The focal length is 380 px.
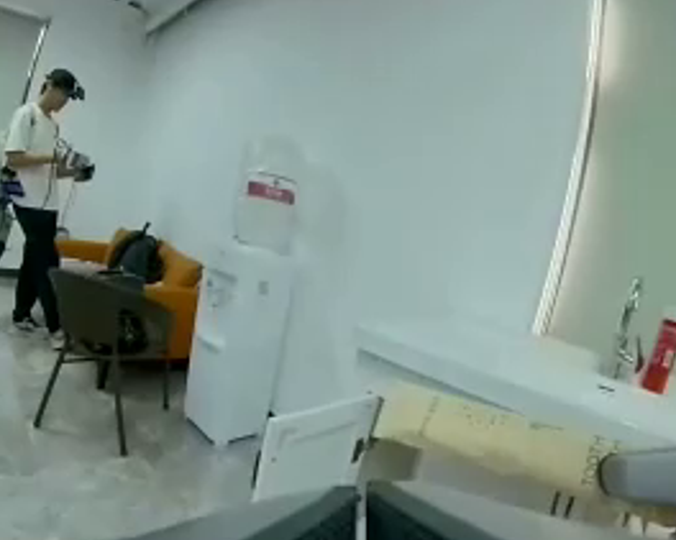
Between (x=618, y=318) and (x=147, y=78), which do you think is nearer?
(x=618, y=318)

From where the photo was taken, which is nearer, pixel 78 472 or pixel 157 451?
pixel 78 472

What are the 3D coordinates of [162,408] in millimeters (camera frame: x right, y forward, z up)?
(-886, 1789, -685)

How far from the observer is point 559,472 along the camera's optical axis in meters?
0.189

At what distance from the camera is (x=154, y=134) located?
3.105m

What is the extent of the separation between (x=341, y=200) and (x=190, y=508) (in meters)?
1.326

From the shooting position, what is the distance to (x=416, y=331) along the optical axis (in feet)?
2.945

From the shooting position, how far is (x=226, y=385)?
1579 millimetres

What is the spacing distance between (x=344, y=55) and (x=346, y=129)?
1.355 feet

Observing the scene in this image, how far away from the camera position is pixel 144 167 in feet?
10.328

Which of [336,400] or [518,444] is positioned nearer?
[518,444]

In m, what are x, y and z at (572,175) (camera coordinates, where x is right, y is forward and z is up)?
(0.730, 1.082, 0.306)

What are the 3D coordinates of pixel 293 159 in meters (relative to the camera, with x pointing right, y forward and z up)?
(-0.195, 1.643, 0.477)

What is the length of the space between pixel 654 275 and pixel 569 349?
0.370m

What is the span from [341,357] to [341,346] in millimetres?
42

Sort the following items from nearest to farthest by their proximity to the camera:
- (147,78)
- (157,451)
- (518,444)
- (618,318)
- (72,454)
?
(518,444)
(618,318)
(72,454)
(157,451)
(147,78)

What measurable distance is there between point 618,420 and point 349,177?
1348mm

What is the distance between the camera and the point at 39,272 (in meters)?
2.153

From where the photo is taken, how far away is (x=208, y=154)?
96.04 inches

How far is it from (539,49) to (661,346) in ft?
3.434

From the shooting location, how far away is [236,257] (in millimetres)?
1556

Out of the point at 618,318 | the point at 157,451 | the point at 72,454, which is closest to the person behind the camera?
the point at 618,318

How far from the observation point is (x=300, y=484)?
2.359 feet
